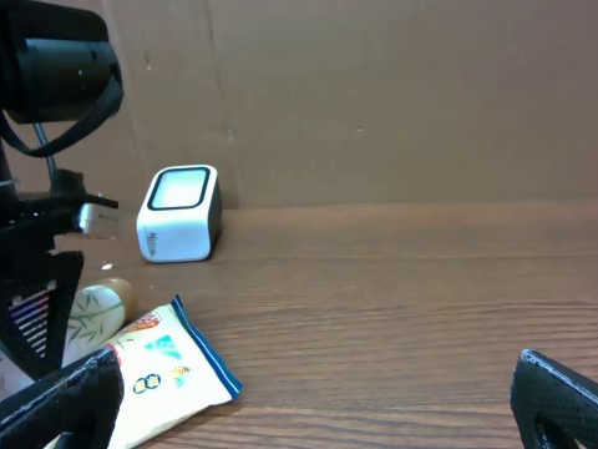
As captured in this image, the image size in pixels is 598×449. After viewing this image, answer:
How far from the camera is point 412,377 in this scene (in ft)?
1.039

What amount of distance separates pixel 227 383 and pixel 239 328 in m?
0.082

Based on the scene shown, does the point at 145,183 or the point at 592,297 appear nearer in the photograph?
the point at 592,297

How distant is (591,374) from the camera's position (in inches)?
11.87

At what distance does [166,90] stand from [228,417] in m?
0.468

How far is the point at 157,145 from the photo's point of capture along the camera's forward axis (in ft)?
2.075

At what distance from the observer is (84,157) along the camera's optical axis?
65.5cm

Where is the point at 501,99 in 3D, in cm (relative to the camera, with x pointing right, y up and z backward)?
(28.3, 17.5, -55.1)

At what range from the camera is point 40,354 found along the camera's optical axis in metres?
0.252

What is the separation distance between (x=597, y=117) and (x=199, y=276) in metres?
0.581

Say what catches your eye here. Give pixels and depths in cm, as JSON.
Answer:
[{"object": "scanner", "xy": [180, 213], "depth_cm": 49.9}]

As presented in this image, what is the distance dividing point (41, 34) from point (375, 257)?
1.244 feet

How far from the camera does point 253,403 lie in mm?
309

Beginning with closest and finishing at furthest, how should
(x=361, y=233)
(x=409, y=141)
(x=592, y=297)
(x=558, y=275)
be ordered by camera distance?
(x=592, y=297) < (x=558, y=275) < (x=361, y=233) < (x=409, y=141)

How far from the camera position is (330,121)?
0.589m

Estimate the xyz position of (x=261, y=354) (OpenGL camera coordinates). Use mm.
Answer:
(-33, -114, -355)

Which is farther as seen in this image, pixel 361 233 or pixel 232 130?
pixel 232 130

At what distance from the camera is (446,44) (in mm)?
526
